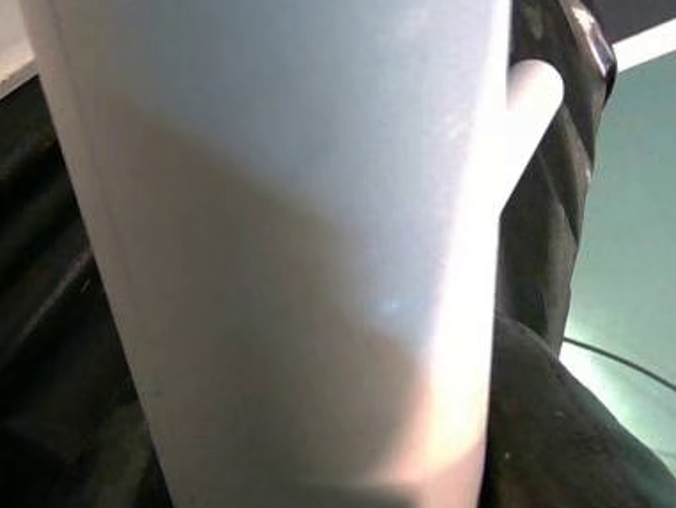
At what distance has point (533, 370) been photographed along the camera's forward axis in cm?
7.2

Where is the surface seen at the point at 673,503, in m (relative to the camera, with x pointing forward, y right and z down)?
(0.060, 0.027, 0.020)

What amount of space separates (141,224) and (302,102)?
0.050 feet

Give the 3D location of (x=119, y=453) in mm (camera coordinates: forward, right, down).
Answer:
(65, -20, 19)

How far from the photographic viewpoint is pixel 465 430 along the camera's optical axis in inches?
2.43

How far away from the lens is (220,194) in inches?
2.02

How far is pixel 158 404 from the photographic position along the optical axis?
0.193 feet

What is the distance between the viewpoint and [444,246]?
0.06 meters

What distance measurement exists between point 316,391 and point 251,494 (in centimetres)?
1.1

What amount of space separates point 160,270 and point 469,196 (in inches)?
0.96

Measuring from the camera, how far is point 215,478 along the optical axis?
5.9 centimetres

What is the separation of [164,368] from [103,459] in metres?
0.01

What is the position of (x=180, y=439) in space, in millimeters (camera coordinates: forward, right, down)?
(59, -13, 16)

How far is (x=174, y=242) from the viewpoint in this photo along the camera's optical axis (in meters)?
0.05

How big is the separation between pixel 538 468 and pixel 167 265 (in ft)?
0.12

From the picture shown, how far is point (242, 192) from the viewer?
0.05 m

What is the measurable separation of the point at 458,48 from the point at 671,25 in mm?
619

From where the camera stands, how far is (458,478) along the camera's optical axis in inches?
2.47
